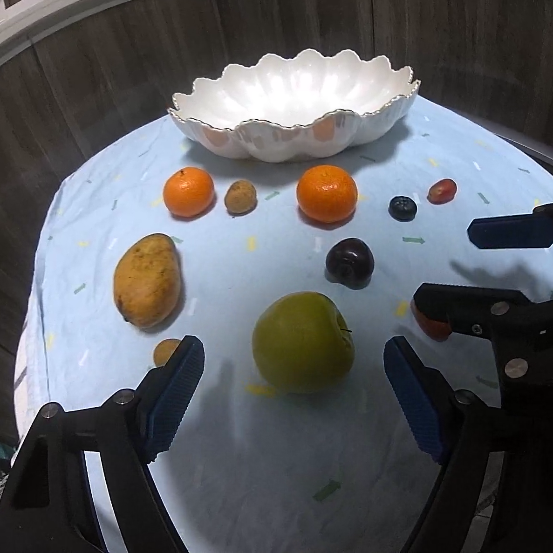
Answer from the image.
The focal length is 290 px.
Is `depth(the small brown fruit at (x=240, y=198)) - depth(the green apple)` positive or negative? positive
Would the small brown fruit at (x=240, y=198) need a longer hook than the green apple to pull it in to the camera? yes
